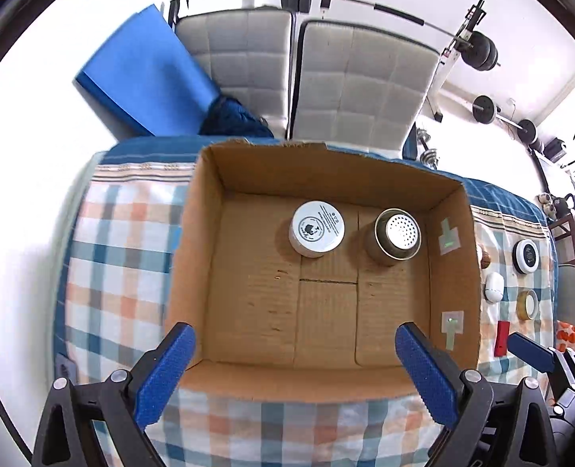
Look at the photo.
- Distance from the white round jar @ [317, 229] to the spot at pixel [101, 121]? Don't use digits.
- five hundred seventy-six millimetres
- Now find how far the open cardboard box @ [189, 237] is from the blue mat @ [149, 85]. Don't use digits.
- five hundred fourteen millimetres
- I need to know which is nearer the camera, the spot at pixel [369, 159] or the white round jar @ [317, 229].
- the spot at pixel [369, 159]
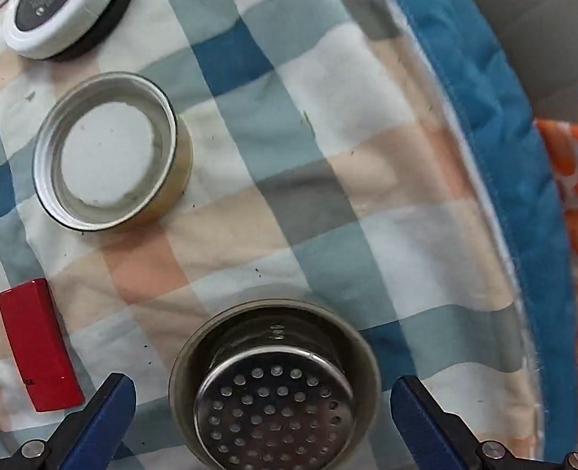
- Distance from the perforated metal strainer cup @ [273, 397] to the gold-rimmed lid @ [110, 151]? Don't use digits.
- one hundred fifty-six millimetres
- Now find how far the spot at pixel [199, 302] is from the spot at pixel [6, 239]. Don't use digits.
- one hundred fifty-two millimetres
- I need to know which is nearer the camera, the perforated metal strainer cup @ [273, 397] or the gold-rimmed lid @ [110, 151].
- the perforated metal strainer cup
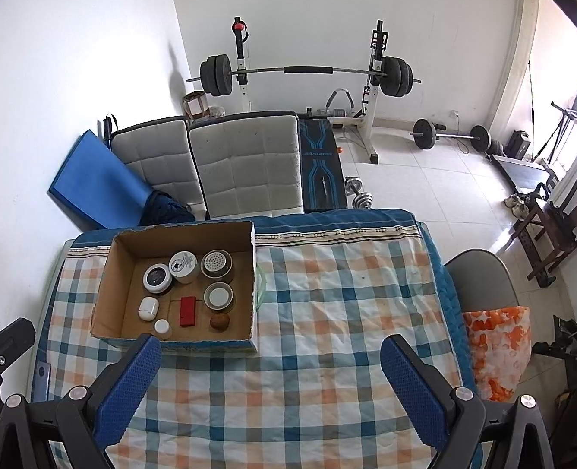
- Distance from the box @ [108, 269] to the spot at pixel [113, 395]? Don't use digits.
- five hundred fifty-one millimetres
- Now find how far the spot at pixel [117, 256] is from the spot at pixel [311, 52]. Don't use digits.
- two thousand thirty-four millimetres
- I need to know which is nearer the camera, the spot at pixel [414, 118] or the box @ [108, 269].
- the box @ [108, 269]
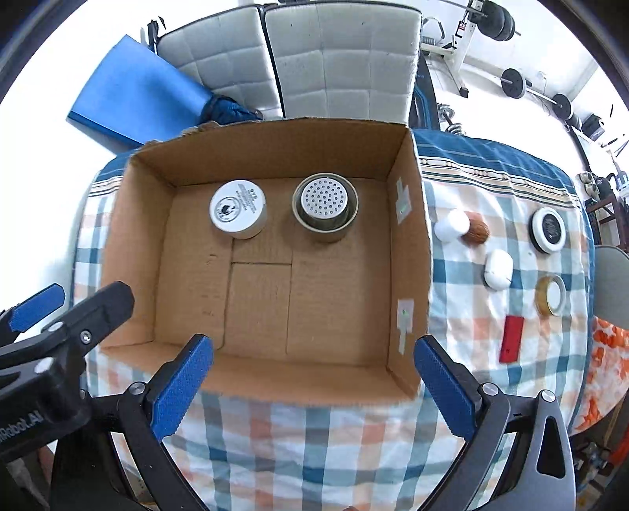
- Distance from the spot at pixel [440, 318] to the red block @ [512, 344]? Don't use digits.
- one hundred thirty-seven millimetres
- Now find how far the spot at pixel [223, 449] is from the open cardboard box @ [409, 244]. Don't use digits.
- three hundred sixty-four millimetres
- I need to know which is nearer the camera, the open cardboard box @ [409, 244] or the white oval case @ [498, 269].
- the open cardboard box
